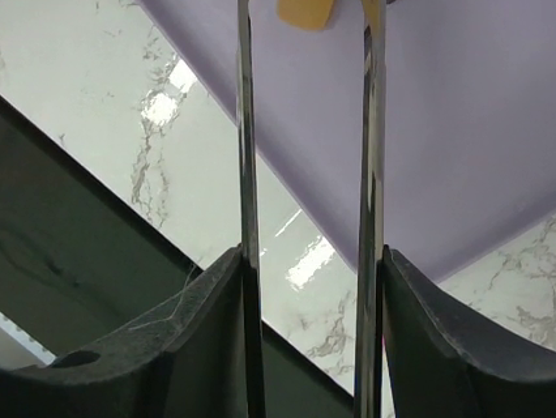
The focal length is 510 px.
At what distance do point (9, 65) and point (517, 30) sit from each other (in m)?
0.269

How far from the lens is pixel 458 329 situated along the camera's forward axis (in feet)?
0.282

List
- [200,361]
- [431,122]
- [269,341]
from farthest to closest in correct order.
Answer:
[269,341], [431,122], [200,361]

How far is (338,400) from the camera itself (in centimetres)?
31.9

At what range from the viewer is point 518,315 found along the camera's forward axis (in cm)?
27.5

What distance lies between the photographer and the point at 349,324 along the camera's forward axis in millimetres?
301

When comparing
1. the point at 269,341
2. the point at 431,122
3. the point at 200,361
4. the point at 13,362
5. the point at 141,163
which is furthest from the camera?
the point at 13,362

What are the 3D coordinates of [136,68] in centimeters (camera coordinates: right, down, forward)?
(-7.5, -7.5, 27.7)

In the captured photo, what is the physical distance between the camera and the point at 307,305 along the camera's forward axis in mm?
303

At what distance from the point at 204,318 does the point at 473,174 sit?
0.196m

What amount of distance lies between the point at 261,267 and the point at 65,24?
0.170 m

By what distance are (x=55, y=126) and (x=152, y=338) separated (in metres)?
0.248

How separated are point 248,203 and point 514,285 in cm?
15.2

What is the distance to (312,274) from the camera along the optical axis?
29.5cm

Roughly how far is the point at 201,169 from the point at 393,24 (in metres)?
0.128

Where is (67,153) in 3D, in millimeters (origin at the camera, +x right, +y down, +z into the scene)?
(-122, -32, 304)

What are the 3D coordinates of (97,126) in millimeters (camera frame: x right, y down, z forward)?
(-101, -47, 294)

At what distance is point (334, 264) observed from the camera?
11.39 inches

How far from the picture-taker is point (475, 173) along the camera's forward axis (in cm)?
25.1

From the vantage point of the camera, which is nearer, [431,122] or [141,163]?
[431,122]

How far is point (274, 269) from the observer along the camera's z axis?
0.981ft

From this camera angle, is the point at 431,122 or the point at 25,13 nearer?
the point at 431,122

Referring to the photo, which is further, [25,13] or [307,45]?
[25,13]
